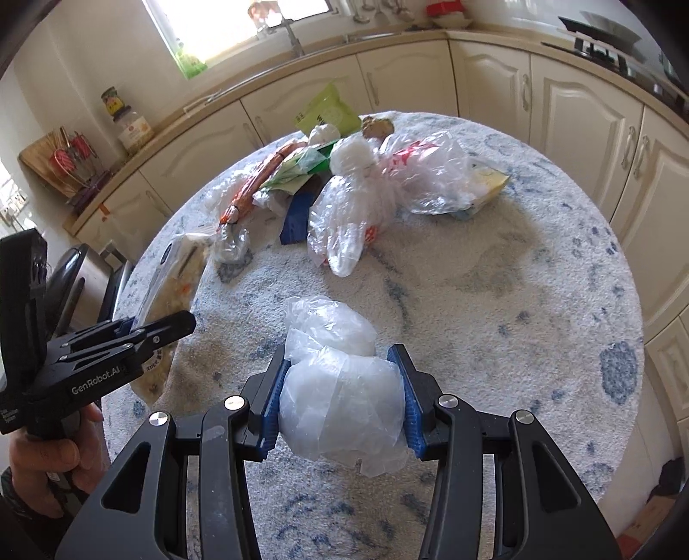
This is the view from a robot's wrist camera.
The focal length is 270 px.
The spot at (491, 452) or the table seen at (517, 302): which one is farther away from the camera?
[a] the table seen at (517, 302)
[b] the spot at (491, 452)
a
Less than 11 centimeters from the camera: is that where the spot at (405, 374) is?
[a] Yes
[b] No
a
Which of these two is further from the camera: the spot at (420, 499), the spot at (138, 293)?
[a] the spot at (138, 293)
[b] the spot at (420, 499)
a
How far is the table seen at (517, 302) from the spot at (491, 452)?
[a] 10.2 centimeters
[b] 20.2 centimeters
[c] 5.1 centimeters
a
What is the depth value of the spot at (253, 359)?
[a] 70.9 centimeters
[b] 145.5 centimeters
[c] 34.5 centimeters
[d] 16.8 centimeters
d
